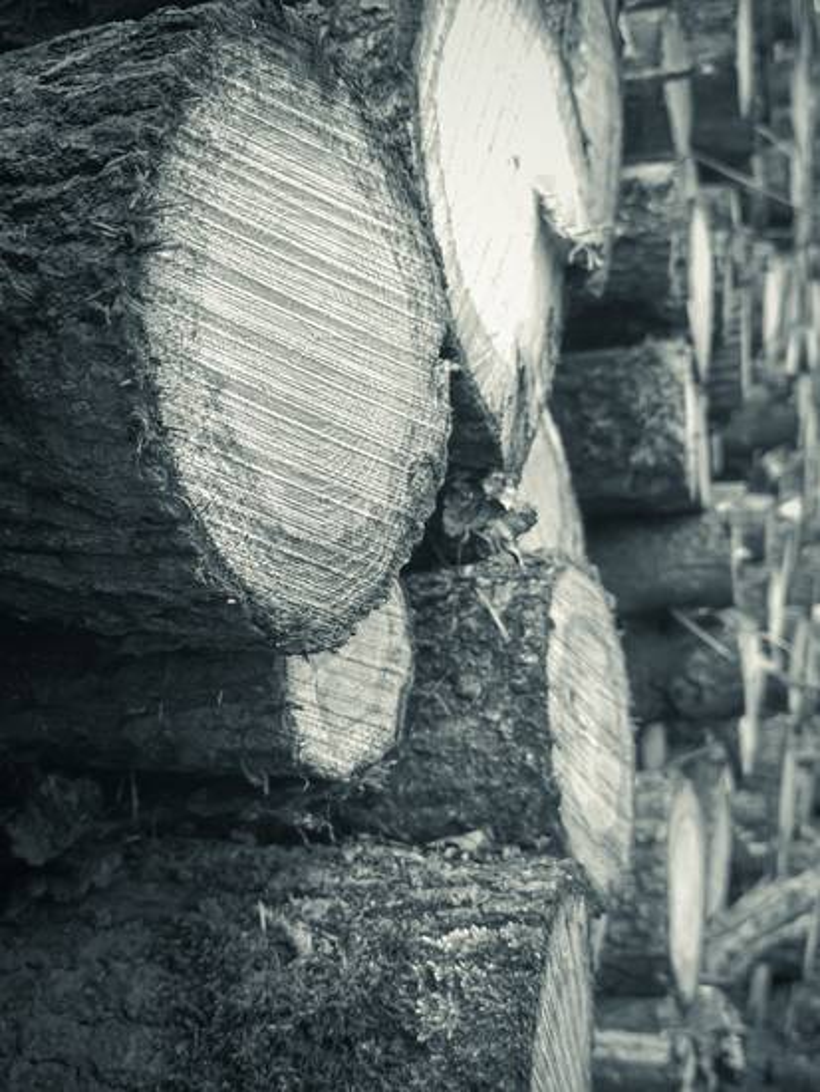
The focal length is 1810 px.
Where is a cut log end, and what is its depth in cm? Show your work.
Pixel: (294, 340)
Opposite edges: (259, 48), (324, 644)
Apparent span = √((324 − 259)² + (644 − 48)²) = 600 px
True span ≈ 39.7 cm
Depth = focal length × true span / apparent span = 1810 × 39.7 / 600 = 119.8 cm
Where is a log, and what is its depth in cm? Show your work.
Pixel: (509, 719)
Opposite edges: (501, 838), (525, 560)
Apparent span = √((525 − 501)² + (838 − 560)²) = 279 px
True span ≈ 22.6 cm
Depth = focal length × true span / apparent span = 1810 × 22.6 / 279 = 146.6 cm
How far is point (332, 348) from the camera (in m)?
1.22
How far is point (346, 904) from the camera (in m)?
1.36
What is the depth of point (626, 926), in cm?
195.4
